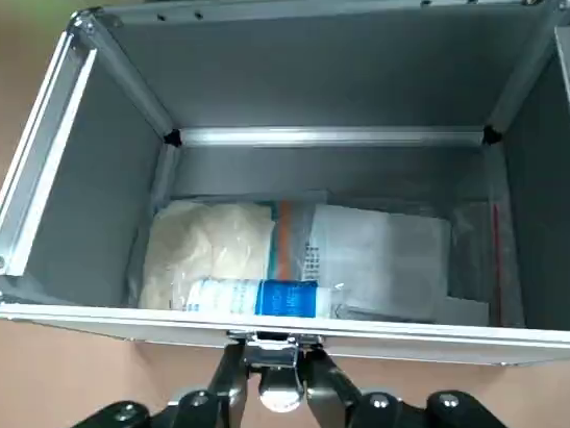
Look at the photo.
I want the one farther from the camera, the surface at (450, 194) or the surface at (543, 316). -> The surface at (450, 194).
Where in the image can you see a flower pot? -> Not found.
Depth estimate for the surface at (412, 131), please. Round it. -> 28 cm.
